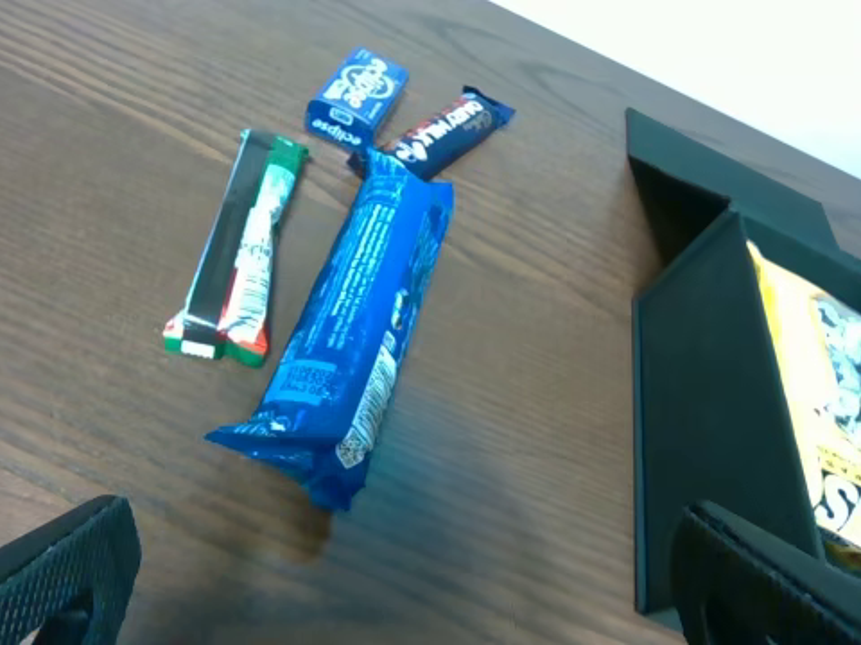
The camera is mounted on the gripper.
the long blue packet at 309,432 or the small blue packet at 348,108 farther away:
The small blue packet
